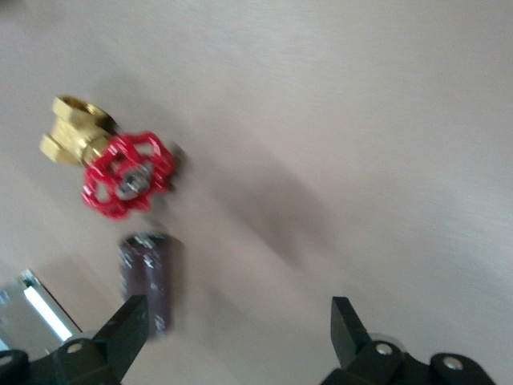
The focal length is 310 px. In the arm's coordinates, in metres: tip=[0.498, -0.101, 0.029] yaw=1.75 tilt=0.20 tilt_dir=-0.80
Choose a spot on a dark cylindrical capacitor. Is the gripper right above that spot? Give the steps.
Dark cylindrical capacitor: at (145, 277)
Spot straight below the gripper: (251, 284)
Error right in the image ≈ -0.060 m
Error up in the image ≈ 0.010 m
Image right, in the arm's axes = (cos(yaw), sin(yaw)) = (cos(1.75), sin(1.75)) = (-0.178, 0.984)
Image up, in the arm's axes = (-sin(yaw), cos(yaw)) = (-0.984, -0.178)
Move = error right * image right + error up * image up = -0.060 * (-0.178, 0.984) + 0.010 * (-0.984, -0.178) = (0.001, -0.061) m
Goal = tip + move = (0.498, -0.101) + (0.001, -0.061) = (0.499, -0.162) m
Distance to move = sqrt(0.001^2 + (-0.061)^2) = 0.061 m
Lined up (within 0.02 m)? 0.061 >= 0.02, so no
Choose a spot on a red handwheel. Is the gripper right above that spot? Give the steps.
Red handwheel: at (120, 168)
Spot straight below the gripper: (251, 284)
Error right in the image ≈ -0.054 m
Error up in the image ≈ 0.078 m
Image right, in the arm's axes = (cos(yaw), sin(yaw)) = (cos(1.75), sin(1.75)) = (-0.178, 0.984)
Image up, in the arm's axes = (-sin(yaw), cos(yaw)) = (-0.984, -0.178)
Move = error right * image right + error up * image up = -0.054 * (-0.178, 0.984) + 0.078 * (-0.984, -0.178) = (-0.067, -0.067) m
Goal = tip + move = (0.498, -0.101) + (-0.067, -0.067) = (0.431, -0.168) m
Distance to move = sqrt((-0.067)^2 + (-0.067)^2) = 0.095 m
Lined up (within 0.02 m)? 0.095 >= 0.02, so no
